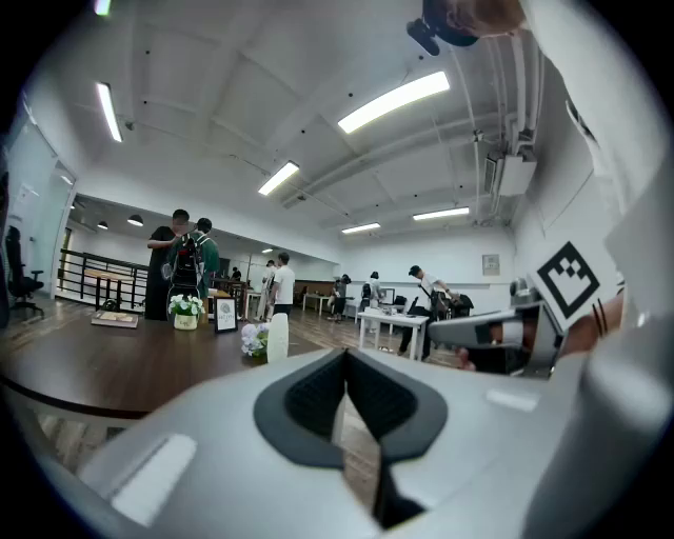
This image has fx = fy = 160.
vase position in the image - (278, 338)
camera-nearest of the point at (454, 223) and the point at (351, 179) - The point at (351, 179).
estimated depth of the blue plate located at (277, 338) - Blue plate not found.
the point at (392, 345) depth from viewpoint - 9.6 ft.
